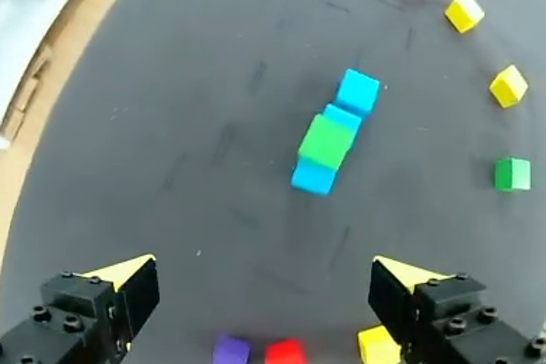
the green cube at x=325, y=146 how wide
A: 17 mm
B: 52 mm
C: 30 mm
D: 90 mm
C
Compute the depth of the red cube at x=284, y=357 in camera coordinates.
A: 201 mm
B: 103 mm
A
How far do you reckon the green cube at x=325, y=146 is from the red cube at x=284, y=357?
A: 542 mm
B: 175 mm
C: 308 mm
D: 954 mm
B
